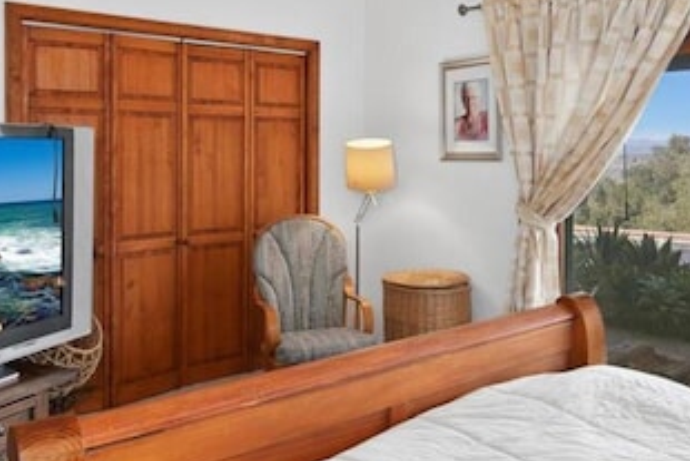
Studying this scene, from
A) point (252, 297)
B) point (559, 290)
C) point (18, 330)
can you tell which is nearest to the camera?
point (18, 330)

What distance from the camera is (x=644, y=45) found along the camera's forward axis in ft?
9.52

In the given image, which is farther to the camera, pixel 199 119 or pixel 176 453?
pixel 199 119

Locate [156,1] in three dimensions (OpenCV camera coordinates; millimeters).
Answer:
(-949, -1190, 3794)

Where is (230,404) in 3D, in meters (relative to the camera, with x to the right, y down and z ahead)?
(-0.23, 0.36, 1.61)

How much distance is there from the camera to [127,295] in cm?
396

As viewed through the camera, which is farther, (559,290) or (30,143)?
(559,290)

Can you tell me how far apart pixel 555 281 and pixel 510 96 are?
0.95 m

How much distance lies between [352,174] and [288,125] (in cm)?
58

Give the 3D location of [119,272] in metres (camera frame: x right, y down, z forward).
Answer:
(-1.12, 0.20, 3.91)

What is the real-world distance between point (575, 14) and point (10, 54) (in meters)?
2.57

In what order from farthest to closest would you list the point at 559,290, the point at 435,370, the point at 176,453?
the point at 559,290
the point at 435,370
the point at 176,453

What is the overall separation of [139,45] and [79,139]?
37.0 inches

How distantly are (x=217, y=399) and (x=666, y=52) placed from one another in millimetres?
2328

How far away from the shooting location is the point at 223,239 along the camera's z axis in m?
4.26

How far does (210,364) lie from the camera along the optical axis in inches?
170

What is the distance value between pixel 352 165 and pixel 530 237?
1166mm

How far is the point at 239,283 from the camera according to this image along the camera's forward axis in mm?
4353

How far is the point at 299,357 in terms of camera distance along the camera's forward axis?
3.51 m

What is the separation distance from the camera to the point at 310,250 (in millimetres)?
3983

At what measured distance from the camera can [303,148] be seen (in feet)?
14.7

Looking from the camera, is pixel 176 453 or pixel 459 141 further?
pixel 459 141

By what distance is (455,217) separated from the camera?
4.07m
